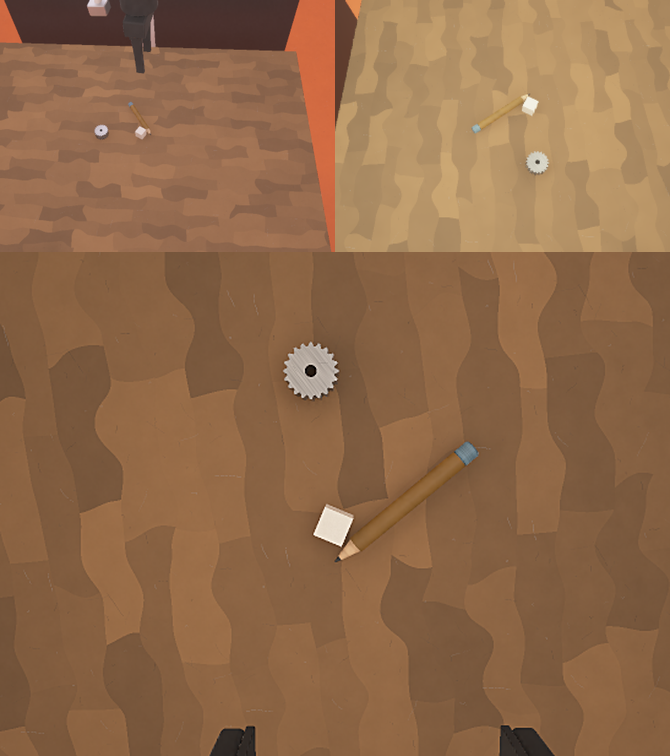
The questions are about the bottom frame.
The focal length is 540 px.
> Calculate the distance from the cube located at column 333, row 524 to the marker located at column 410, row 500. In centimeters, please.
I'd say 5.7 cm.
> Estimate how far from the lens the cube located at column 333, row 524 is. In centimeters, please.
The depth is 37.6 cm.
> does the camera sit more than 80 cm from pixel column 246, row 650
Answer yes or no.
No.
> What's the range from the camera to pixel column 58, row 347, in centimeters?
Approximately 39.3 cm.
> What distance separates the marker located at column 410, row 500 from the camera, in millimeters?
The depth is 381 mm.
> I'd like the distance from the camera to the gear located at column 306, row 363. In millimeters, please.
Its depth is about 368 mm.
